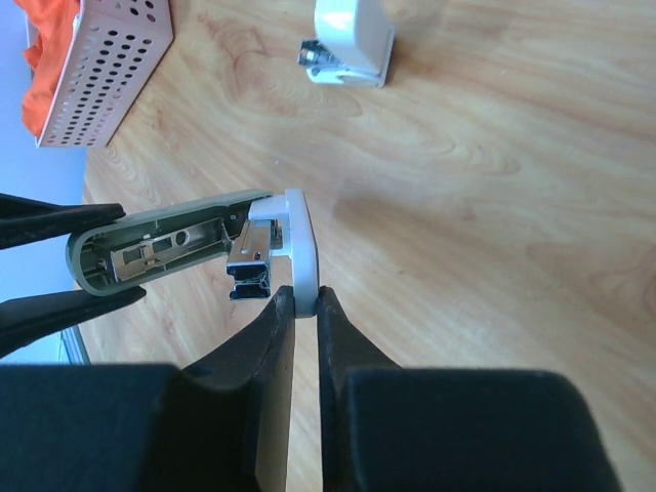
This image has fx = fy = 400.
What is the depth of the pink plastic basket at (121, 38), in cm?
40.0
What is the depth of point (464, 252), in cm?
18.0
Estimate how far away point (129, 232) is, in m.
0.166
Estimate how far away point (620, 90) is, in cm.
13.6
